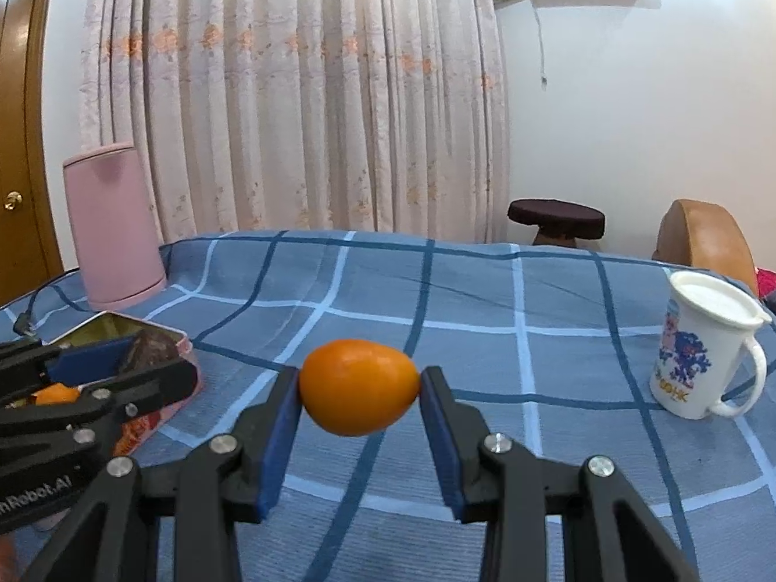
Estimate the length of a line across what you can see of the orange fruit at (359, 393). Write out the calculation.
Actual span: about 3.3 cm
Edges: (359, 339), (359, 436)
Apparent span = 436 - 339 = 97 px
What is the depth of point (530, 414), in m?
0.219
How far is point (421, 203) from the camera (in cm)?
182.8
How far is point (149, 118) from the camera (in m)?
0.898
